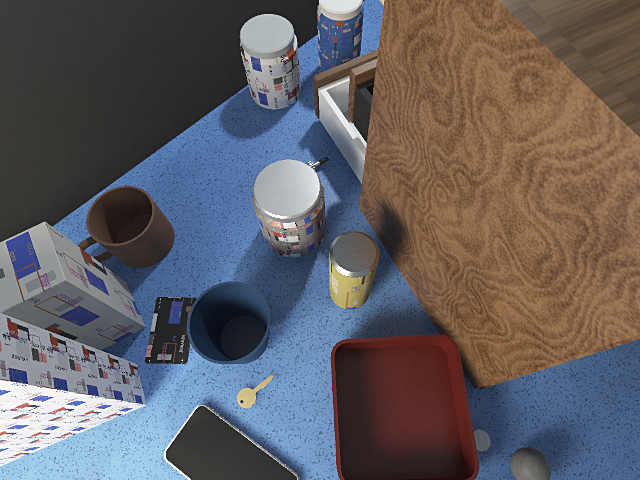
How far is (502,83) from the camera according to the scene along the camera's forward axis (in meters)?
0.26

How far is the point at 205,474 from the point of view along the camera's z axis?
48.7 cm

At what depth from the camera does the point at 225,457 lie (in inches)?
19.41

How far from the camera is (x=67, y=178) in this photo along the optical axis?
0.81 meters

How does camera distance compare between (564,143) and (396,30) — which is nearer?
(564,143)

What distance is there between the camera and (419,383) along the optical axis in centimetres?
52.6

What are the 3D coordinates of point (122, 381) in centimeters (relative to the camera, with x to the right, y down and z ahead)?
(-21.9, 15.7, 48.3)

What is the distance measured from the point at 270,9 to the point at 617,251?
85.8 centimetres

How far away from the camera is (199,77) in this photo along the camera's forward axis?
34.58 inches

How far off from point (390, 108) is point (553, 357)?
24.9 cm

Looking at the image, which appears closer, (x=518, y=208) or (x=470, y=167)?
(x=518, y=208)

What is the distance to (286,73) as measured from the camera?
642 mm

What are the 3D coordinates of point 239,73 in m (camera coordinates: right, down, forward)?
(-0.176, -0.364, 0.954)

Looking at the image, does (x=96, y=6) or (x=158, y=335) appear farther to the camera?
(x=96, y=6)

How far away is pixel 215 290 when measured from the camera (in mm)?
495

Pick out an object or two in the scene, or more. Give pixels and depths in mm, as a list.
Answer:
- tray (401, 410): 514 mm
- key (251, 394): 525 mm

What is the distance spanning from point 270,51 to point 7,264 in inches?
16.15

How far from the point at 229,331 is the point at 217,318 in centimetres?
3.1
